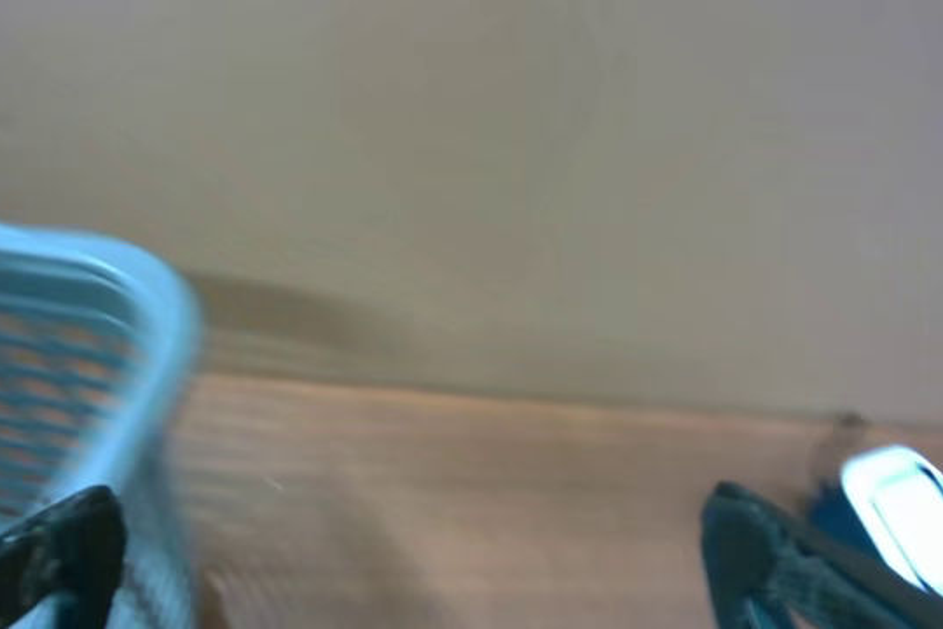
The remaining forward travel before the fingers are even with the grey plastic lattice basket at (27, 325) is 17.8 cm.
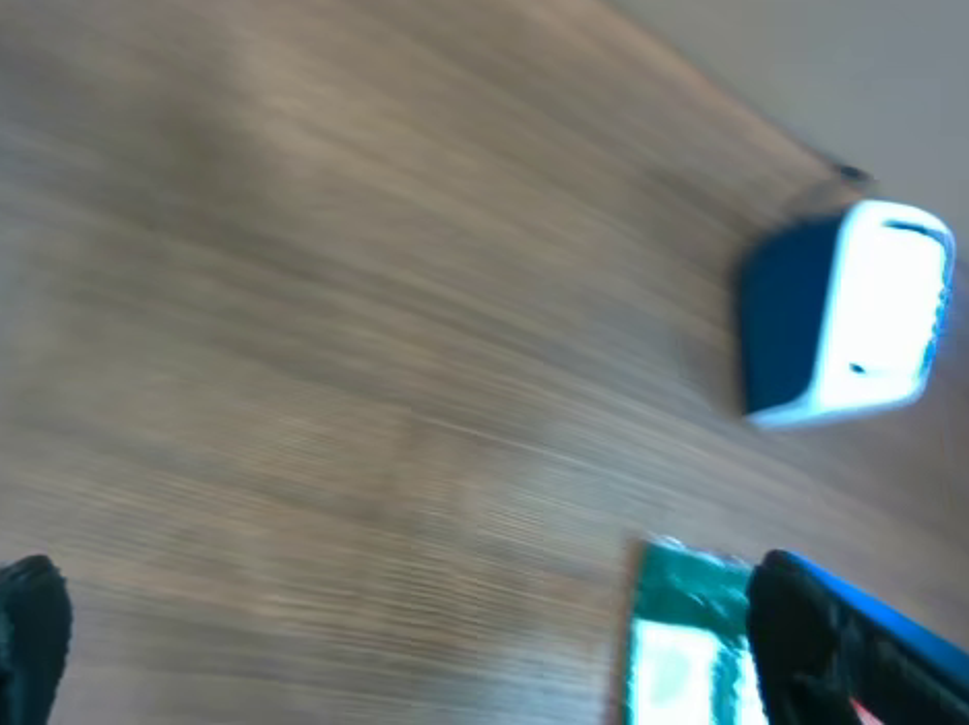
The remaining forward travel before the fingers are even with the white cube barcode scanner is 25.5 cm.
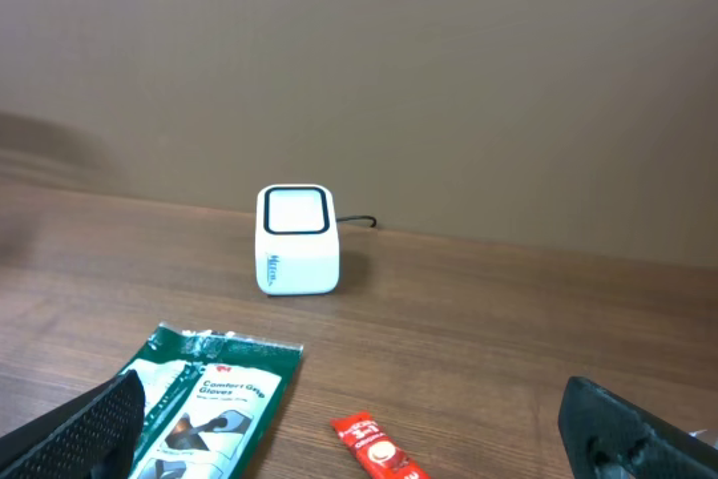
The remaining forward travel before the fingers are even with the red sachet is 12.3 cm.
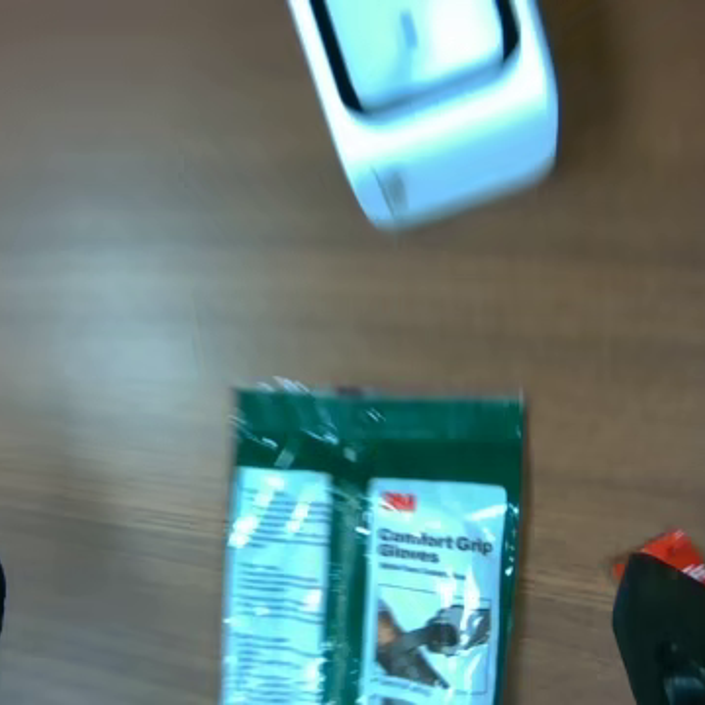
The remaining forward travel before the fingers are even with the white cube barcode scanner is 20.1 cm.
